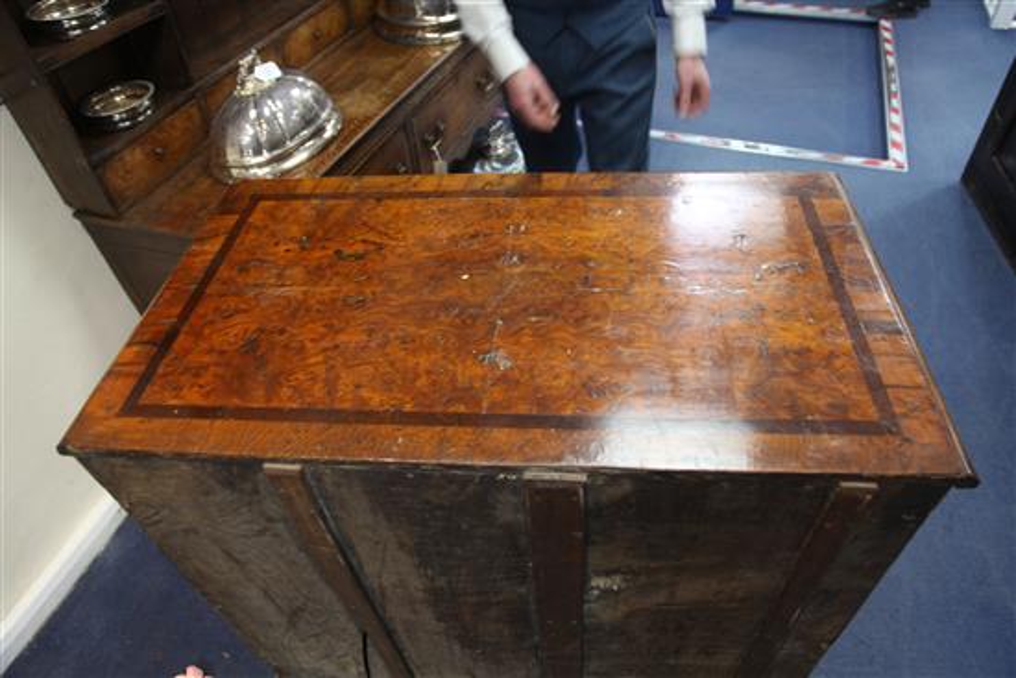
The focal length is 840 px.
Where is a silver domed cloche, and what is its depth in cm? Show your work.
Location: (270, 122)
Endpoints: (211, 169), (320, 85)
Size in pixels = sqrt((320 - 211)^2 + (169 - 85)^2) = 138 px
Actual size: about 31.1 cm
Depth = focal length * actual size / size in pixels = 840 * 31.1 / 138 = 189.3 cm
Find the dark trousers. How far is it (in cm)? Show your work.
Location: (593, 96)
Endpoints: (590, 167), (636, 10)
Size in pixels = sqrt((636 - 590)^2 + (167 - 10)^2) = 164 px
Actual size: about 36.7 cm
Depth = focal length * actual size / size in pixels = 840 * 36.7 / 164 = 188.0 cm
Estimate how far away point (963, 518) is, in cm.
195.7
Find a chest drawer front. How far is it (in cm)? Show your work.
Location: (455, 111)
Endpoints: (422, 169), (486, 63)
Size in pixels = sqrt((486 - 422)^2 + (169 - 63)^2) = 124 px
Actual size: about 36.7 cm
Depth = focal length * actual size / size in pixels = 840 * 36.7 / 124 = 248.6 cm
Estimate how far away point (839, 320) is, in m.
1.31
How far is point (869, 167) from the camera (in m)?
2.99
